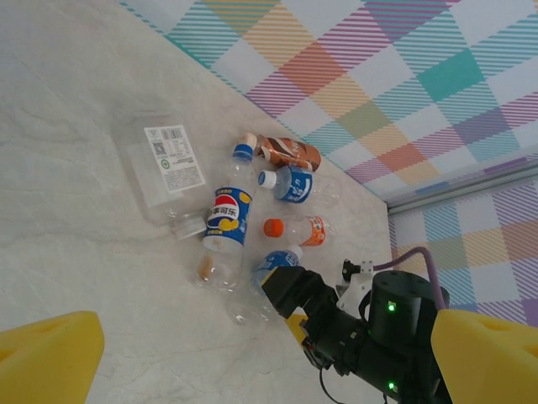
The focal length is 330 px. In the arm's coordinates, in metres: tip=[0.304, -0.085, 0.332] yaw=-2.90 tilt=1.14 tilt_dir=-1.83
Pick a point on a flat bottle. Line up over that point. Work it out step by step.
Flat bottle: pixel (159, 188)
Spot straight below the gripper: (10, 356)
Gap right in the picture ≈ 0.086 m
Gap up in the picture ≈ 0.178 m
Picture right, in the arm's axes = (cos(yaw), sin(yaw)) = (cos(-2.90), sin(-2.90)) = (-0.971, -0.239)
Picture up, in the arm's axes = (-sin(yaw), cos(yaw)) = (0.239, -0.971)
Move = gap right · picture right + gap up · picture up = 0.086 · (-0.971, -0.239) + 0.178 · (0.239, -0.971) = (-0.041, -0.193) m
Target = tip + move = (0.304, -0.085) + (-0.041, -0.193) = (0.263, -0.278) m
Length of the move = √((-0.041)² + (-0.193)²) = 0.197 m
Lined up already (within 0.02 m)? 0.197 ≥ 0.02, so no
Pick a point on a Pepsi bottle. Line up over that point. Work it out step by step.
Pepsi bottle: pixel (225, 215)
Spot straight below the gripper: (10, 356)
Gap right in the picture ≈ 0.183 m
Gap up in the picture ≈ 0.174 m
Picture right, in the arm's axes = (cos(yaw), sin(yaw)) = (cos(-2.90), sin(-2.90)) = (-0.971, -0.239)
Picture up, in the arm's axes = (-sin(yaw), cos(yaw)) = (0.239, -0.971)
Move = gap right · picture right + gap up · picture up = 0.183 · (-0.971, -0.239) + 0.174 · (0.239, -0.971) = (-0.136, -0.213) m
Target = tip + move = (0.304, -0.085) + (-0.136, -0.213) = (0.168, -0.298) m
Length of the move = √((-0.136)² + (-0.213)²) = 0.253 m
Lined up already (within 0.02 m)? 0.253 ≥ 0.02, so no
